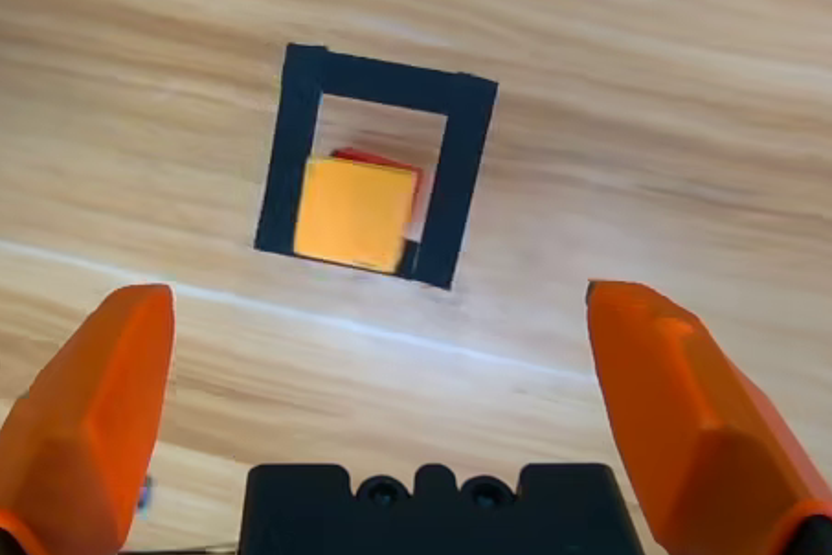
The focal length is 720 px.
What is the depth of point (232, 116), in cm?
35.8
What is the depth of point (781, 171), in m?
0.32
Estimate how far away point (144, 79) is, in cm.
36.2
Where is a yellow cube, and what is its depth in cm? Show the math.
Pixel: (355, 206)
Edge pixels: (301, 203), (406, 223)
Size in the image = sqrt((406 - 301)^2 + (223 - 203)^2) = 107 px
True size: about 4.1 cm
Distance = focal length * true size / size in the image = 720 * 4.1 / 107 = 27.6 cm
